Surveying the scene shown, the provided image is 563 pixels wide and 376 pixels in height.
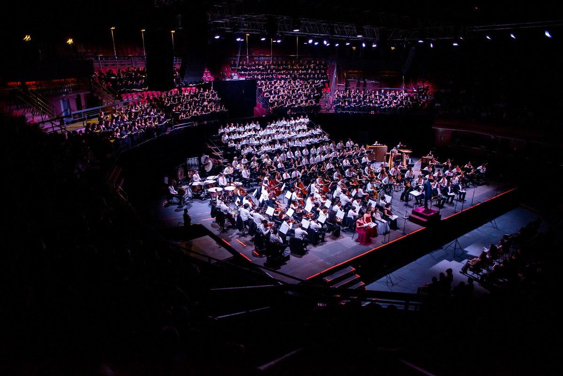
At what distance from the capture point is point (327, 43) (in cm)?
2397

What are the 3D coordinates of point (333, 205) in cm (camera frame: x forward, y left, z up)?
(1325, -189, -63)

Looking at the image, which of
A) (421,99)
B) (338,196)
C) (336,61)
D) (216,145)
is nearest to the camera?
(338,196)

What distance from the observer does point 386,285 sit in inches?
470

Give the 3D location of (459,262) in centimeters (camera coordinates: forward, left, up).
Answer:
(1348, -660, -276)

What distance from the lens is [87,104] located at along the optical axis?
63.4ft

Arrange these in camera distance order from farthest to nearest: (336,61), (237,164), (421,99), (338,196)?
(336,61) > (421,99) > (237,164) > (338,196)

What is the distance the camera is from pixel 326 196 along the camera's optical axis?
15.9m

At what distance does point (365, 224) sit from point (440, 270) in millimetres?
3334

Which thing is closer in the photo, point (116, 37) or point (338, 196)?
point (338, 196)

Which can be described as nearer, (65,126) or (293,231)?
(293,231)

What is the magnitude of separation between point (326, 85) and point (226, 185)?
17.1 metres

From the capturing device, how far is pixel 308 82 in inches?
1107

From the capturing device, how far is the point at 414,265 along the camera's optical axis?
43.9ft

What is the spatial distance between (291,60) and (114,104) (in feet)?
53.4

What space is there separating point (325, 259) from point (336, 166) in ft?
25.9

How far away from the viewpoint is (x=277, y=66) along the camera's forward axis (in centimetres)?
2856

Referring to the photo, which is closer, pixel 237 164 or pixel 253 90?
pixel 237 164

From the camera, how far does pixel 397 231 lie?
13.5 meters

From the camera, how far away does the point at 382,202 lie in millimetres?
15492

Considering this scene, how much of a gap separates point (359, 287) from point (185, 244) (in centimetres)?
568

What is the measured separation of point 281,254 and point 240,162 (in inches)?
291

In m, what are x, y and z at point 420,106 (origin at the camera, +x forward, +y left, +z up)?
(25.22, -9.67, 5.63)
